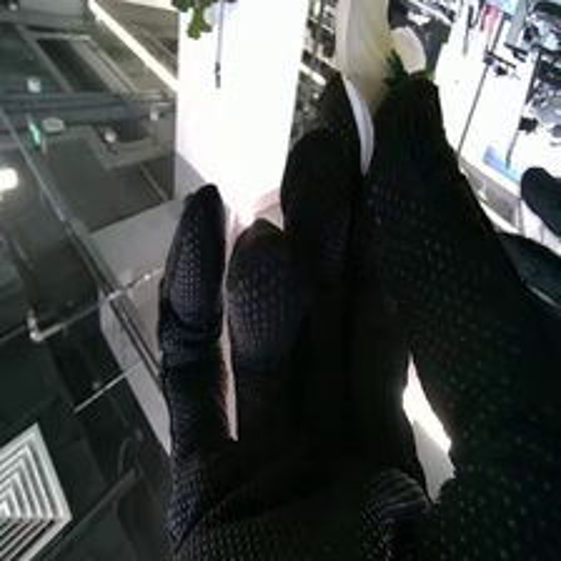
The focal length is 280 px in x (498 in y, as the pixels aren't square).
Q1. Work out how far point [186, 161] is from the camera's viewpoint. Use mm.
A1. Looks like 3393mm.

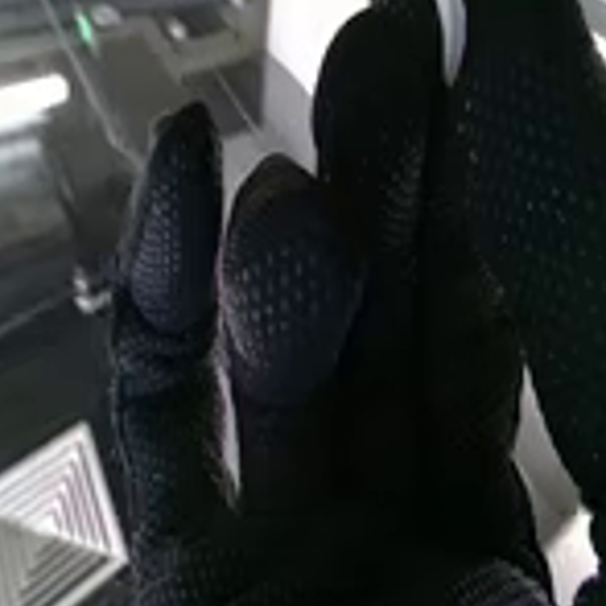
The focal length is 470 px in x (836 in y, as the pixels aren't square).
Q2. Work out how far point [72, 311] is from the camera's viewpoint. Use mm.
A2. Looks like 2546mm.

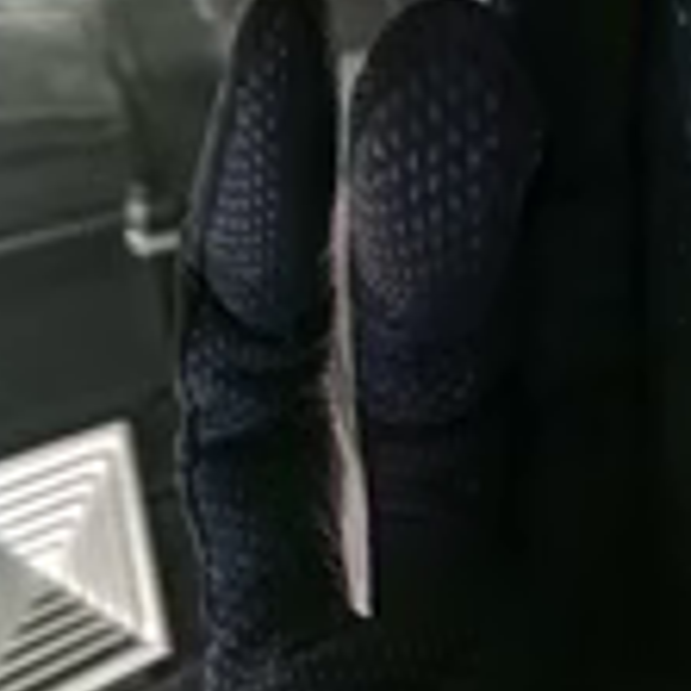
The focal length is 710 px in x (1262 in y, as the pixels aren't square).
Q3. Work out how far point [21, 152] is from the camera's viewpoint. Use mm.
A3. Looks like 2714mm.

